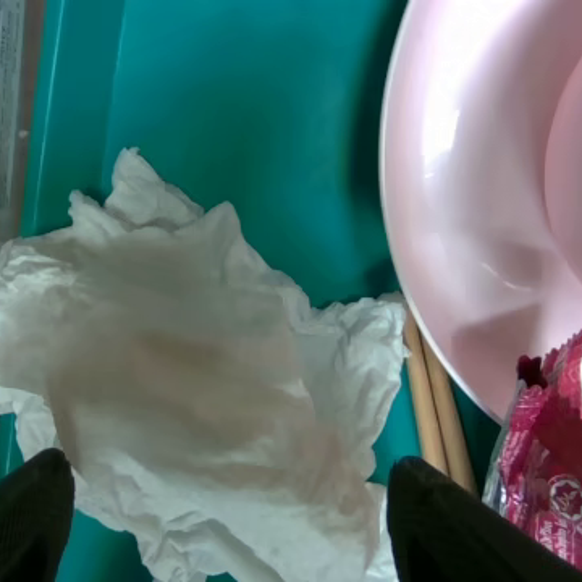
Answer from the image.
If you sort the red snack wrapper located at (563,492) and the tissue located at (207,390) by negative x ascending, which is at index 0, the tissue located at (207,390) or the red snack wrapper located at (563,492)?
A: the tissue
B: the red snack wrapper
B: the red snack wrapper
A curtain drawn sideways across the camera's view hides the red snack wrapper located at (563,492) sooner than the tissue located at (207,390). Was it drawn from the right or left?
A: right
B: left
A: right
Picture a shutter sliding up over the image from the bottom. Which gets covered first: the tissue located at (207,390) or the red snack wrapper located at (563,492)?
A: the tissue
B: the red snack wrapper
B: the red snack wrapper
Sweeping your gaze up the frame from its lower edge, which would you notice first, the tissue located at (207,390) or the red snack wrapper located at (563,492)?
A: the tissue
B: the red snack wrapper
B: the red snack wrapper
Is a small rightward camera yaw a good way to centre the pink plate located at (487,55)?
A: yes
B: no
A: yes
